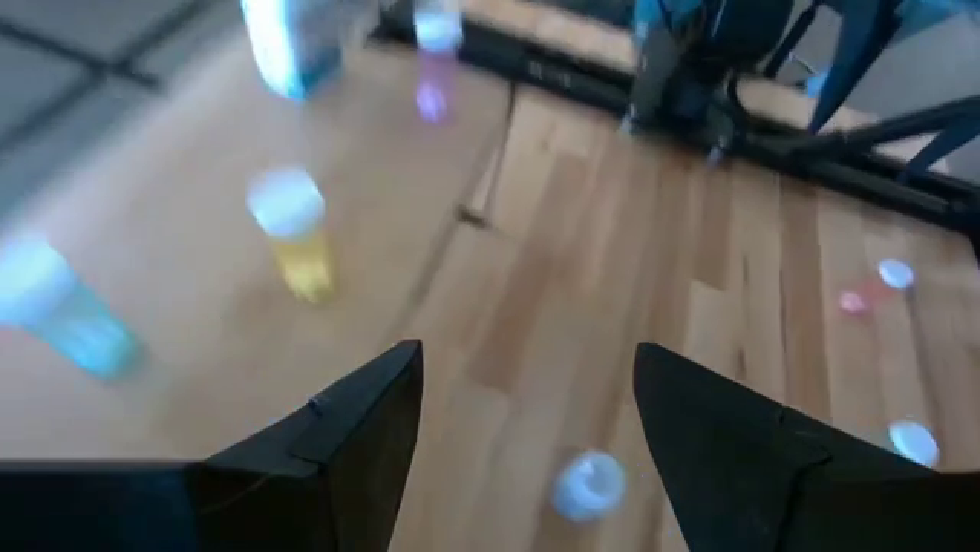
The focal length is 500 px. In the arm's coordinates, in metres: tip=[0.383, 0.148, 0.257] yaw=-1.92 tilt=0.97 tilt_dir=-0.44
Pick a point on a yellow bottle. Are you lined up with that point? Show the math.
Yellow bottle: at (287, 206)
Spot straight below the gripper: (460, 543)
Offset right in the image: about -0.088 m
Offset up in the image: about 0.092 m
Image right, in the arm's axes = (cos(yaw), sin(yaw)) = (cos(-1.92), sin(-1.92)) = (-0.342, -0.940)
Image up, in the arm's axes = (-sin(yaw), cos(yaw)) = (0.940, -0.342)
Move = offset right * image right + offset up * image up = -0.088 * (-0.342, -0.940) + 0.092 * (0.940, -0.342) = (0.117, 0.051) m
Goal = tip + move = (0.383, 0.148) + (0.117, 0.051) = (0.500, 0.199) m
Length of the move = sqrt(0.117^2 + 0.051^2) = 0.128 m
Lined up (within 0.02 m)? 0.128 >= 0.02, so no
